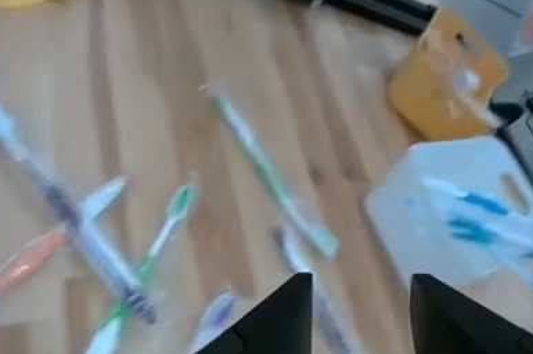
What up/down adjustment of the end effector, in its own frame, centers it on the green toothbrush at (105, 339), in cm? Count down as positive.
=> 11.0
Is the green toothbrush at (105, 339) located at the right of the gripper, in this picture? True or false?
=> false
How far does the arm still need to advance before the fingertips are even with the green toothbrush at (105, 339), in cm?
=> 13.1
